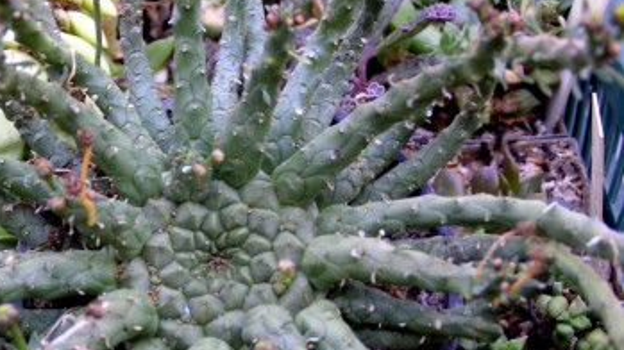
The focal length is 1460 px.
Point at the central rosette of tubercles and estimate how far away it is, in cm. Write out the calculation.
Location: (226, 259)
Edge pixels: (154, 297), (313, 209)
Size in the image = √((313 − 154)² + (297 − 209)²) = 182 px
Real size ≈ 4.3 cm
Distance from the camera = focal length × real size ÷ size in the image = 1460 × 4.3 ÷ 182 = 34.5 cm
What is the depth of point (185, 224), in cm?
35.1
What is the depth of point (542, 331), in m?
0.417
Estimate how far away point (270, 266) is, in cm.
34.7
